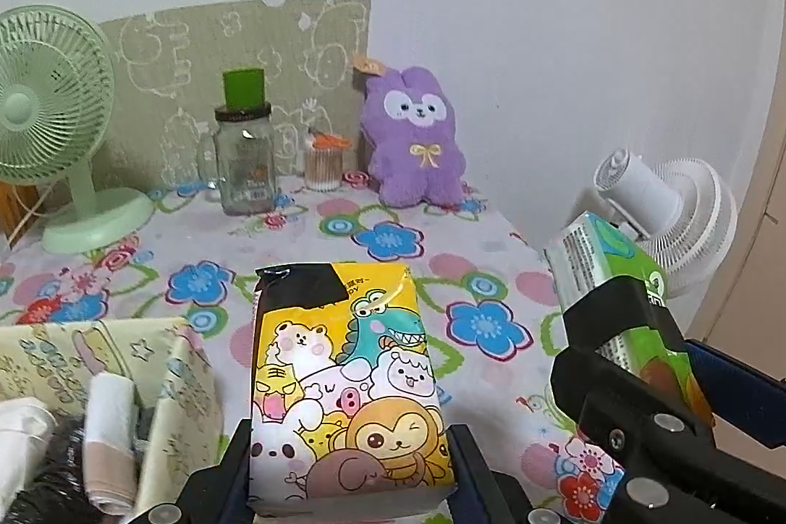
> To set a block down between the purple plush bunny and the green desk fan in the image, which side of the purple plush bunny should it go on, right or left?
left
> Does a push to the right in the image carry the purple plush bunny away from or toward the green desk fan?
away from
> Relative to the green desk fan, does the purple plush bunny belong to the background or the foreground of the shot?
the background
> Suppose a depth sensor's output is colored so far things are bright and near things are dark. Which of the green desk fan or the green pack at [624, 296] shows up brighter?
the green desk fan
> Bucketing x into two bins where bin 0 is the right half, which does the green pack at [624, 296] fall in, column 1 or column 0?
column 0
> Cutting a taut straight cable from the camera to each object, which object, the green pack at [624, 296] or the purple plush bunny, gets the longer cable?
the purple plush bunny
